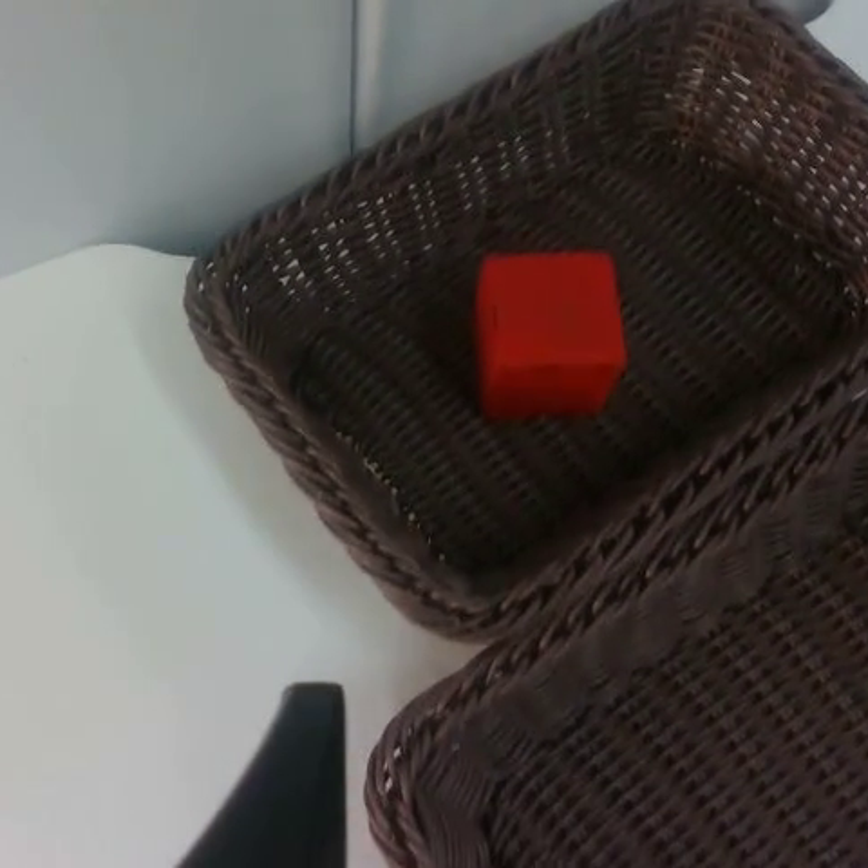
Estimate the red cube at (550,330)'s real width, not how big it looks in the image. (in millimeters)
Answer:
54
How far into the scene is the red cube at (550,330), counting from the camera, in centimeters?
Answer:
41.8
